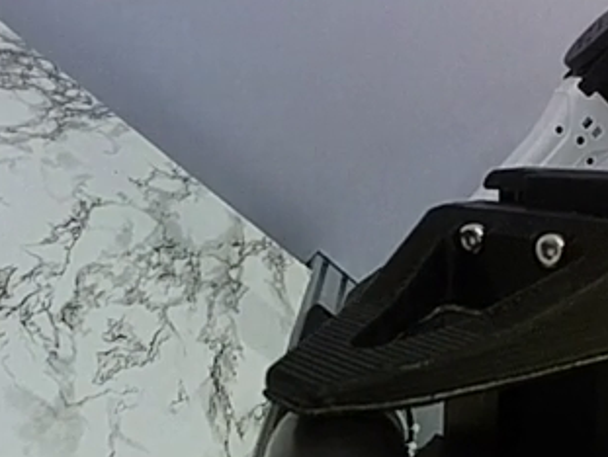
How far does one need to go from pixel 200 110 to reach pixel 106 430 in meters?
0.43

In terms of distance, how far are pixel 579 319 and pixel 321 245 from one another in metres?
0.66

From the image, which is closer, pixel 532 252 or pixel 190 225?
pixel 532 252

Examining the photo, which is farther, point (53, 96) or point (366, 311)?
point (53, 96)

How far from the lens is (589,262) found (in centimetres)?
11.5

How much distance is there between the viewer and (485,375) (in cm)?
10.4

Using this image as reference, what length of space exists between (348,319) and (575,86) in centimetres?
40.9

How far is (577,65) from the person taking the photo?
18.05 inches

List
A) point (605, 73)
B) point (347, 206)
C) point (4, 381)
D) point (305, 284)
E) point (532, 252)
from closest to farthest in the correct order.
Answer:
point (532, 252) < point (4, 381) < point (605, 73) < point (305, 284) < point (347, 206)

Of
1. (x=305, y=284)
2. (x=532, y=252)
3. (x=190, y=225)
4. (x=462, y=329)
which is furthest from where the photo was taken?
(x=305, y=284)

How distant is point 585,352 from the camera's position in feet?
0.36

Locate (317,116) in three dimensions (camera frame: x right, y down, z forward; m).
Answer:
(0.015, -0.123, 0.715)

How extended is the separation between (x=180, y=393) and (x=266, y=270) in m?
0.23

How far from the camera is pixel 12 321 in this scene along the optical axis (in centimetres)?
39.1

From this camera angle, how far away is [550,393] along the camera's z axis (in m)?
0.15

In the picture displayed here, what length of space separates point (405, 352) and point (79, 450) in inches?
12.17

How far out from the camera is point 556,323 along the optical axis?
0.11 m

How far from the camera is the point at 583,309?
108 millimetres

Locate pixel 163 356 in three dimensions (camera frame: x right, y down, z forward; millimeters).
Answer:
(-102, 92, 463)

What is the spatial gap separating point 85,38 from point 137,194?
9.64 inches

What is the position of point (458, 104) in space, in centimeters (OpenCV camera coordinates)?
(16.5, -13.3, 68.6)

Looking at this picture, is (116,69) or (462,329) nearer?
(462,329)

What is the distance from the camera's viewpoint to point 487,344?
10.4 centimetres
